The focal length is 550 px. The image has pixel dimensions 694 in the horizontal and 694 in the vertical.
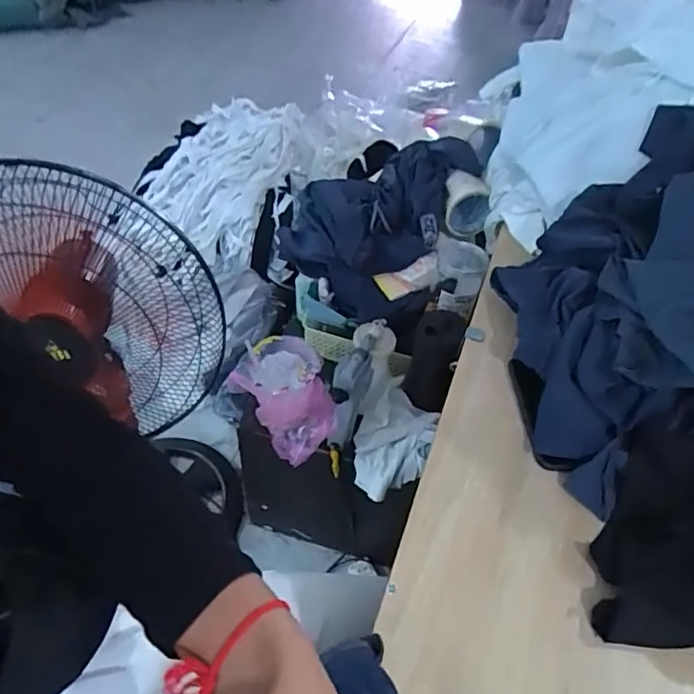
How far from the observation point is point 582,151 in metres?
0.832

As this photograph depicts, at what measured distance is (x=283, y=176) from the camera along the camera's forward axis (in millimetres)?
1431

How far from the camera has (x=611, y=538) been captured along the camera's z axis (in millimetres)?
537

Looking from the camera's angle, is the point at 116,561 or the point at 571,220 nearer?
the point at 116,561

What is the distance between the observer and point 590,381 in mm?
584

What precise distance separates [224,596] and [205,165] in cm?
134.2

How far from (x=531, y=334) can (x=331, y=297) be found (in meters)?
0.466

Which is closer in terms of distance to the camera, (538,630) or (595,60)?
(538,630)

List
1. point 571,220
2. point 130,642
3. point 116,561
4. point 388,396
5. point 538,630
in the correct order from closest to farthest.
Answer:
point 116,561 → point 130,642 → point 538,630 → point 571,220 → point 388,396

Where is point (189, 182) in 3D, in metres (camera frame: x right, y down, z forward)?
(-0.411, -0.424, 1.463)

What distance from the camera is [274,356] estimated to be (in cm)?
100.2

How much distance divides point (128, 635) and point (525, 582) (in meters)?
0.350

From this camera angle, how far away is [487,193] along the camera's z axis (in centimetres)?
101.9

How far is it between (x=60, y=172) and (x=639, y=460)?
738mm

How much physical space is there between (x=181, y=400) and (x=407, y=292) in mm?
462

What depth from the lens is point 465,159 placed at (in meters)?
1.093

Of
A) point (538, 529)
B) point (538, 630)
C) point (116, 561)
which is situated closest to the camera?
point (116, 561)

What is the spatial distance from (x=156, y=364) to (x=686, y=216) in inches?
29.84

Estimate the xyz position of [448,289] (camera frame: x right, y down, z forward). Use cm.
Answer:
(18.5, -10.4, 101.8)

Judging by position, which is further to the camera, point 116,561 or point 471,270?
point 471,270

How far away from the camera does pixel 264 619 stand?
0.992 feet

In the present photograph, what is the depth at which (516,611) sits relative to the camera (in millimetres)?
484

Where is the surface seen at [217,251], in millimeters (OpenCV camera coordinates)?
(-332, -244, 1432)
